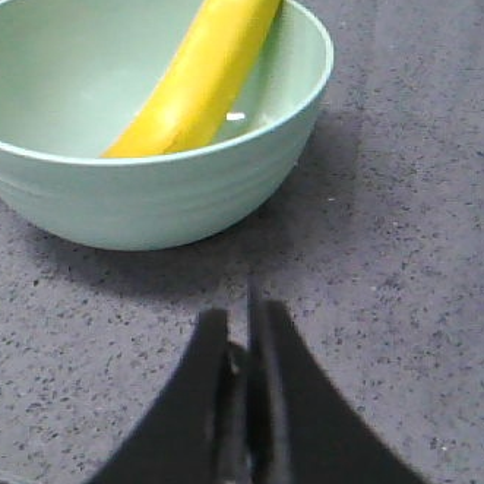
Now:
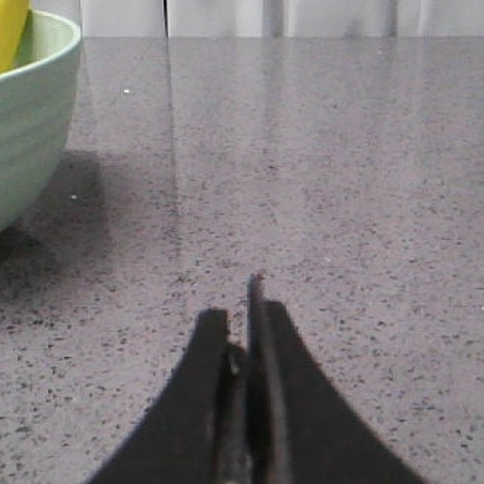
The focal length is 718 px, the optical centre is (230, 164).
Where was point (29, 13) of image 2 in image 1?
[282, 1]
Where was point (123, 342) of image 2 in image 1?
[338, 343]
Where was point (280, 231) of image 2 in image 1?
[482, 241]
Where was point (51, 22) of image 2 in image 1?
[301, 16]
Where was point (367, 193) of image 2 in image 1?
out of view
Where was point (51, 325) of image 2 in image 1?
hidden
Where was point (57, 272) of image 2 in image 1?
[283, 252]
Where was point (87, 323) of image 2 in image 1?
[309, 315]
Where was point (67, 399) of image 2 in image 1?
hidden
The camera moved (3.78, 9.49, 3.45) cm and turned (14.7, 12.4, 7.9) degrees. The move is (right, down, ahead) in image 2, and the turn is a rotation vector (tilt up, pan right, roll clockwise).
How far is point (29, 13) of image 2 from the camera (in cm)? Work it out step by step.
In image 1: (282, 1)
Lens distortion: small
With the camera's turn undone = (282, 1) rotated by (-14.7, -12.4, -7.9) degrees = (116, 193)
Disparity in y = 193 − 13 = 180 px
Pixels from centre = 193 − 164 = 29 px
Depth = (focal length × move down − pixels from centre × move ahead) ÷ disparity = (718 × 9.49 − 29 × 3.45) ÷ 180 = (6813.82 − 100.05) ÷ 180 = 6713.77 ÷ 180 = 37.3 cm
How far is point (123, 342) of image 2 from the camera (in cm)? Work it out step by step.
In image 1: (338, 343)
Lens distortion: small
With the camera's turn undone = (338, 343) rotated by (-14.7, -12.4, -7.9) degrees = (224, 545)
Disparity in y = 545 − 342 = 203 px
Pixels from centre = 545 − 164 = 381 px
Depth = (focal length × move down − pixels from centre × move ahead) ÷ disparity = (718 × 9.49 − 381 × 3.45) ÷ 203 = (6813.82 − 1314.45) ÷ 203 = 5499.37 ÷ 203 = 27.1 cm
